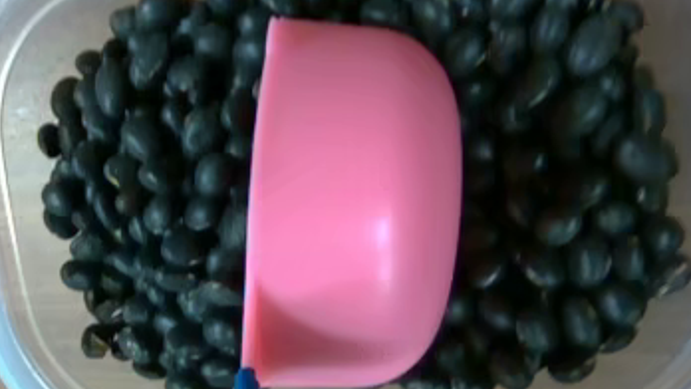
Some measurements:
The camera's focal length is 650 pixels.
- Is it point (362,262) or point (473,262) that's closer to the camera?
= point (362,262)
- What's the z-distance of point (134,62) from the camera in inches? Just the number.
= 5.6
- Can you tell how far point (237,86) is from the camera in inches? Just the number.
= 5.5
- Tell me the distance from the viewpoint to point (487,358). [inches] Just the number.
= 5.5
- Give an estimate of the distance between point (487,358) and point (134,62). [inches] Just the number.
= 4.0
